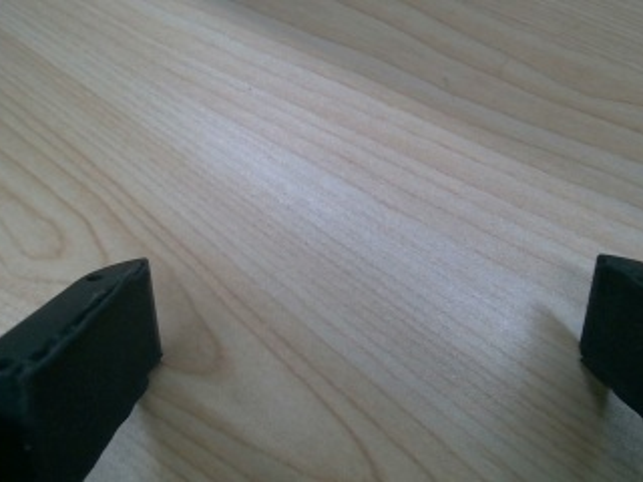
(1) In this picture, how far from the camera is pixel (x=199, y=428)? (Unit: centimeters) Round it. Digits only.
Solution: 9
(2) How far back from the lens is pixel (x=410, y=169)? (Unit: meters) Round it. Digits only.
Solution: 0.12
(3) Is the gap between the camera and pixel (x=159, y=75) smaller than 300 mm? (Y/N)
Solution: Y
